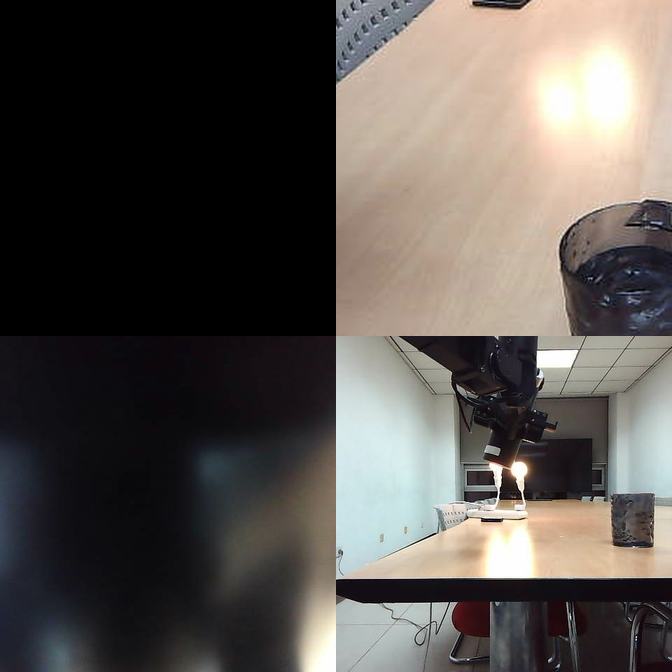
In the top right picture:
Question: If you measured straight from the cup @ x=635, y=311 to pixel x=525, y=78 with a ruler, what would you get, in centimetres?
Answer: 50.1 cm.

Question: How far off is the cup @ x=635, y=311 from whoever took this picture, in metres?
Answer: 0.328 m.

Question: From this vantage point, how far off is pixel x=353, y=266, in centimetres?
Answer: 53.6 cm.

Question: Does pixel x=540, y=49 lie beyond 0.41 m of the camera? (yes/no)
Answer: Yes.

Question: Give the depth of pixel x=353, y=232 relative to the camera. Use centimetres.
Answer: 57.7 cm.

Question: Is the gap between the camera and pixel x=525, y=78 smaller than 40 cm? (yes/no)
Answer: No.

